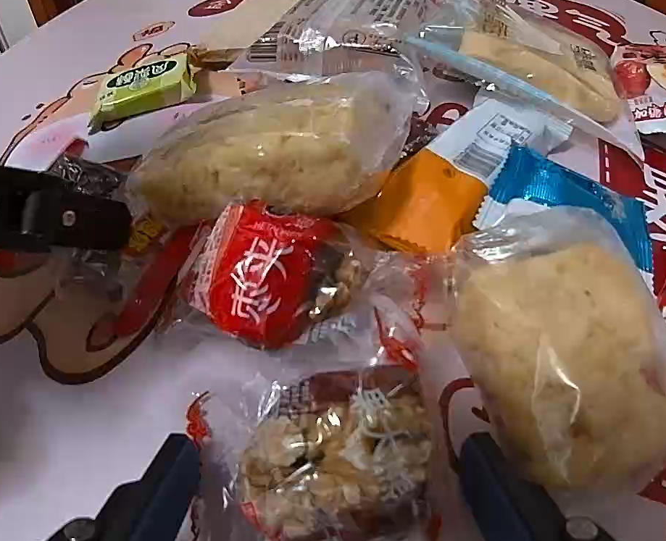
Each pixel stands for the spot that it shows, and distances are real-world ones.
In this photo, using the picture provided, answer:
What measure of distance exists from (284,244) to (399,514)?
0.075m

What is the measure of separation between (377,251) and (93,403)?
108 mm

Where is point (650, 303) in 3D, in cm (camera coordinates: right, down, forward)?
(9.6, 0.7, 10.9)

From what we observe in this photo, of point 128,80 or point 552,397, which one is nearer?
point 552,397

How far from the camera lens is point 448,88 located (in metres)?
0.235

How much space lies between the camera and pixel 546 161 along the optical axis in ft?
0.511

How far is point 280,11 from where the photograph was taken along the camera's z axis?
289 millimetres

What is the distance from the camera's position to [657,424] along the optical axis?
0.093 m

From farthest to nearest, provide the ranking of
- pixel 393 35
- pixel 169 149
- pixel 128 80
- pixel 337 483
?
1. pixel 128 80
2. pixel 393 35
3. pixel 169 149
4. pixel 337 483

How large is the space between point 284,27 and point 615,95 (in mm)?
184

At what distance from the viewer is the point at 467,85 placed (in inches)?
9.36

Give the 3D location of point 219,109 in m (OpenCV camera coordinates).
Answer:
(-0.045, -0.066, 0.167)

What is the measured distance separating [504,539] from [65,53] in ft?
1.559

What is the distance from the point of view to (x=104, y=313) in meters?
0.151

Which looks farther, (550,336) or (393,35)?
(393,35)

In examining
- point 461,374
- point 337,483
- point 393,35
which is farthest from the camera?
point 393,35

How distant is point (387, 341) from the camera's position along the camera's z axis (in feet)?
0.390

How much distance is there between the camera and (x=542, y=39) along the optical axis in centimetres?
21.9

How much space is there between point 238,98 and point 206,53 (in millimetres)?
119

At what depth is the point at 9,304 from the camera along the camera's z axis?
0.157m

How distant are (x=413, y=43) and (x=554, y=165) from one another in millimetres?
91

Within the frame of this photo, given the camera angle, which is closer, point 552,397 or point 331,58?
point 552,397

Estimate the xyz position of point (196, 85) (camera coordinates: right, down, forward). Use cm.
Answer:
(-8.3, -11.6, 24.8)
